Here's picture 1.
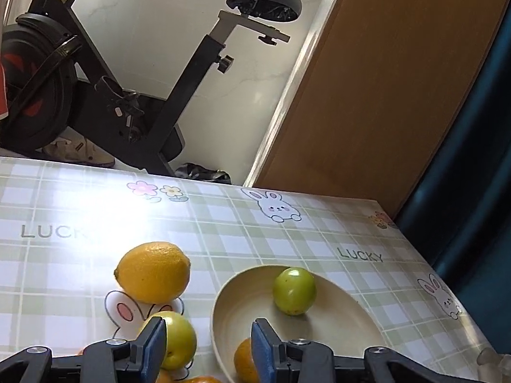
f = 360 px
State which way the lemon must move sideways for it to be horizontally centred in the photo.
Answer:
right
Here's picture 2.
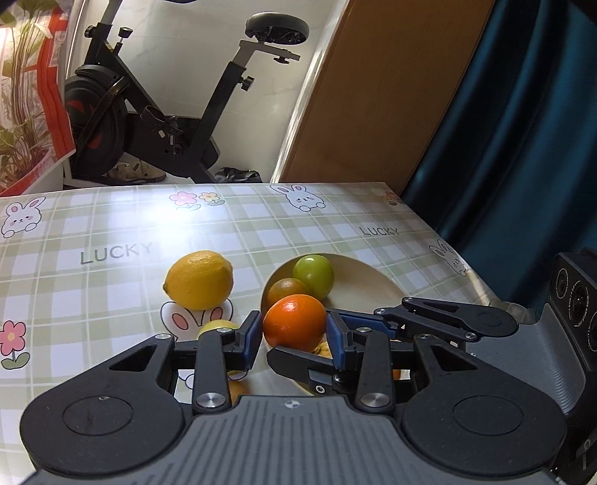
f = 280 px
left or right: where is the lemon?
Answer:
left
